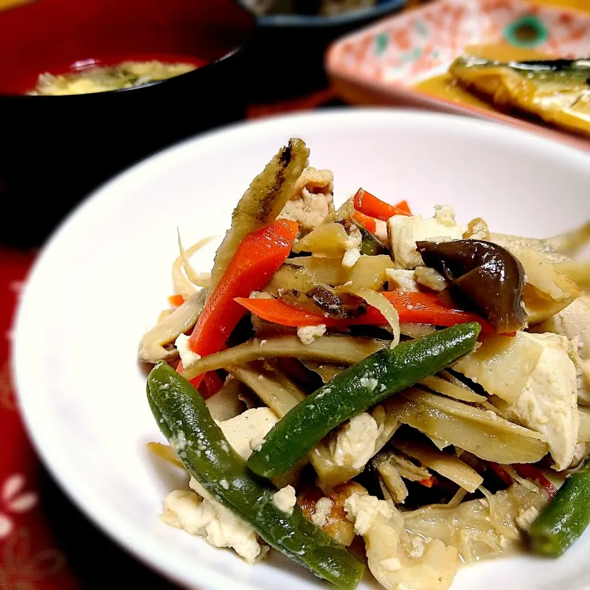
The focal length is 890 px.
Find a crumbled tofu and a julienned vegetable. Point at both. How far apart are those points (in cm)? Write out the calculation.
Crumbled tofu: pixel (552, 399), depth ≈ 18.3 cm
Julienned vegetable: pixel (373, 316), depth ≈ 18.1 cm
Gap in the image plane ≈ 4.1 cm
Depth gap = 18.3 - 18.1 = 0.2 cm
Total distance = √(gap in the image plane² + depth gap²) = √(4.1² + 0.2²) = 4.1 cm
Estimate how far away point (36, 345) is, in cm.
19.2
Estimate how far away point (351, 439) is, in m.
0.172
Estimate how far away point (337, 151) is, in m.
0.262
